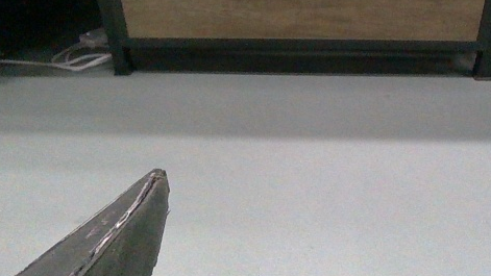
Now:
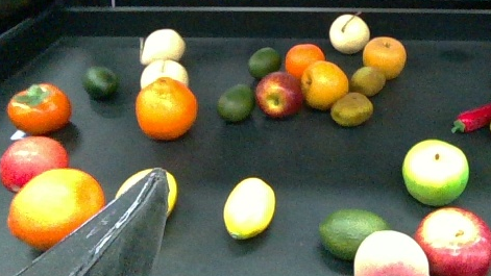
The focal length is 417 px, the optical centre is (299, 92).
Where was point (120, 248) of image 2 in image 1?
on the gripper
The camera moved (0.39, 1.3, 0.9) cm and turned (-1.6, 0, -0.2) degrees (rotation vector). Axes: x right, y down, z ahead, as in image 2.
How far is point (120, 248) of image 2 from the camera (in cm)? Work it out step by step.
Match in image 1: it moves with the camera, so can't triangulate
Depth ≈ 7.8 cm
